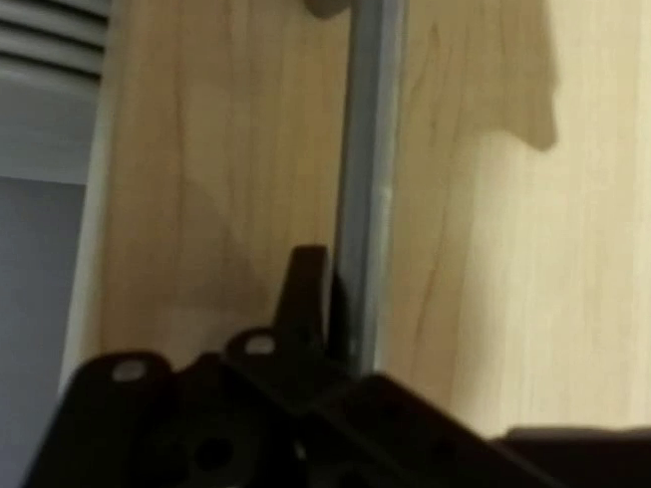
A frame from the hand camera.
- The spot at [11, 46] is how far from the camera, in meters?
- Approximately 0.191 m.
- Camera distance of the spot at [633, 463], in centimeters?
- Approximately 9.0 cm.
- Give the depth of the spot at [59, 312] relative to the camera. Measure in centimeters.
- Approximately 42.3 cm.
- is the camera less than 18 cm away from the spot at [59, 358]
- No.
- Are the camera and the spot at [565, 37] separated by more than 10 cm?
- Yes.
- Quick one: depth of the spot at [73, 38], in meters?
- Approximately 0.201 m.
